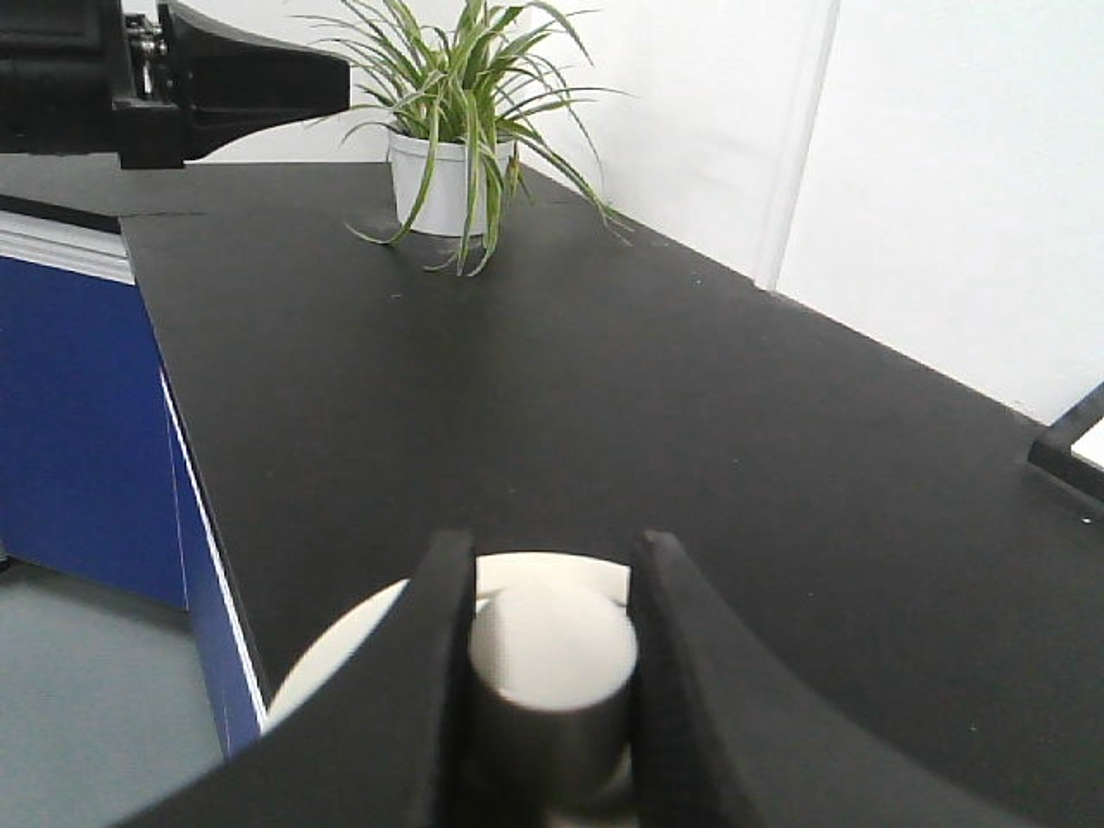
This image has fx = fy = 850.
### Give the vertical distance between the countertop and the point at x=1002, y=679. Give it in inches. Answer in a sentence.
Its height is 0.0 inches.

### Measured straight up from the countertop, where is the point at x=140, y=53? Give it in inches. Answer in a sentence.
Its height is 12.1 inches.

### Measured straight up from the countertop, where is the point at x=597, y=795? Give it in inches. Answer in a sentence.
It's 10.5 inches up.

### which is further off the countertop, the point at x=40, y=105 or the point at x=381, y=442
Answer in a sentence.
It's the point at x=40, y=105.

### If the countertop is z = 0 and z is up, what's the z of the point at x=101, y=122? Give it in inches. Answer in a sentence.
Its height is 11.2 inches.

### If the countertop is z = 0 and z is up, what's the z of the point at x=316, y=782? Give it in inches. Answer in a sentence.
Its height is 11.5 inches.

